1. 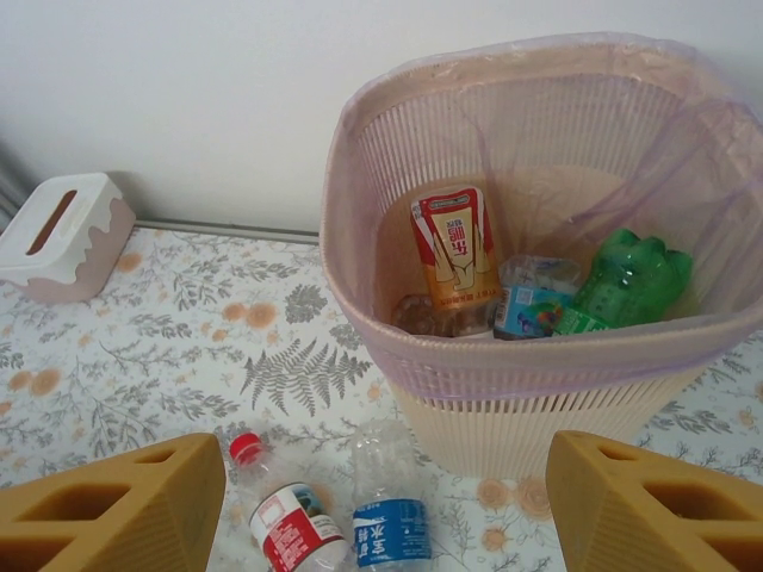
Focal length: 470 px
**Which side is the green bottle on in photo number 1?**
right

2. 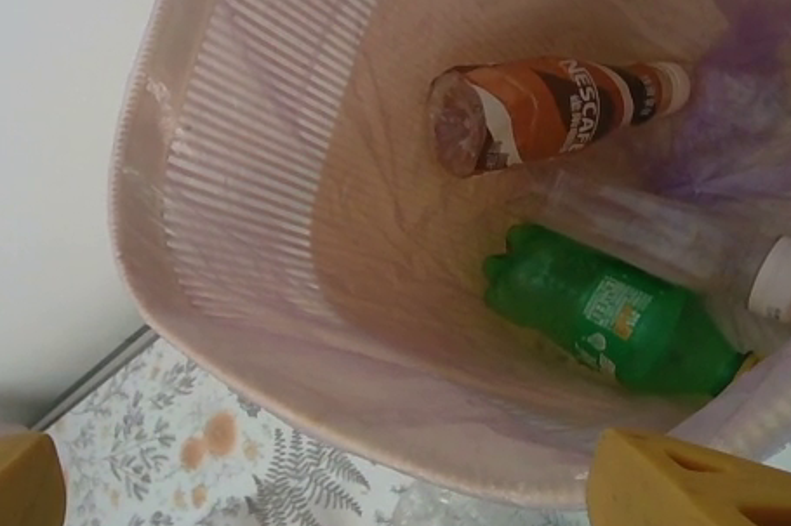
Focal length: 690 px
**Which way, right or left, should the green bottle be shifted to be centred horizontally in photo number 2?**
left

